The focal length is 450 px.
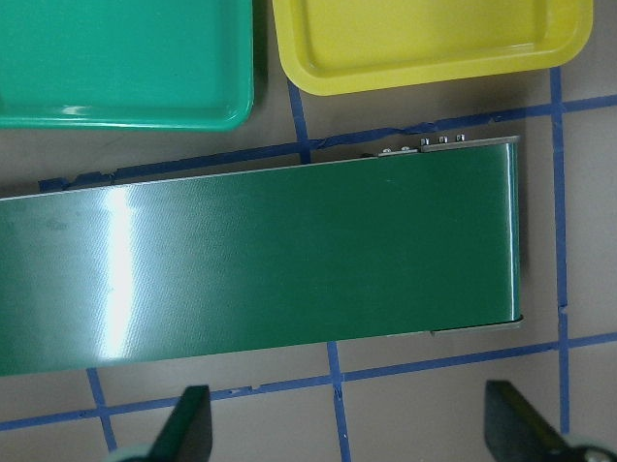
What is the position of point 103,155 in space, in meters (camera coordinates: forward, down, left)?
(0.415, -0.070, 0.188)

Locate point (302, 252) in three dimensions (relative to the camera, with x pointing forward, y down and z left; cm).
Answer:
(36.5, 1.7, 0.5)

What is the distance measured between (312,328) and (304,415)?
0.149 meters

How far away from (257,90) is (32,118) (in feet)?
0.631

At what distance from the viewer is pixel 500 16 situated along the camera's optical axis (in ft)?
1.290

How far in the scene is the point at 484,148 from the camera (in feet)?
1.145

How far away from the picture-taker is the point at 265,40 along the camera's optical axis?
397 mm

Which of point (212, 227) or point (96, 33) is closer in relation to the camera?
point (212, 227)

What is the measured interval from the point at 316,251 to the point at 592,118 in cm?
28.9

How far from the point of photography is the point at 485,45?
0.398 m

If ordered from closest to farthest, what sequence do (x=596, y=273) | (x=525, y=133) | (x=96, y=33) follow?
(x=96, y=33)
(x=525, y=133)
(x=596, y=273)

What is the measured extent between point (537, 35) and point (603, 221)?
0.189 metres

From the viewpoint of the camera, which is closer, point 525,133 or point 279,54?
point 279,54

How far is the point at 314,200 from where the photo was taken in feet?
1.168

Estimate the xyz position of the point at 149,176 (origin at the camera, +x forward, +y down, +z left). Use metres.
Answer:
(0.420, -0.050, 0.147)

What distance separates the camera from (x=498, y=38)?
397 millimetres

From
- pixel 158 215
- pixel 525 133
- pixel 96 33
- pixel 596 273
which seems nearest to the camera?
pixel 158 215

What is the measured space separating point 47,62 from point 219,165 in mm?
173

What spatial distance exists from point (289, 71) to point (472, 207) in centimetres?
18.7

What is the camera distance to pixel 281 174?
1.153 feet

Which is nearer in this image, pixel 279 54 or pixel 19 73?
pixel 279 54

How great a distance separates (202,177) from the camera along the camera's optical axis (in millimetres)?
352

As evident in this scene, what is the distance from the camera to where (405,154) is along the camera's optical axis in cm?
35.1
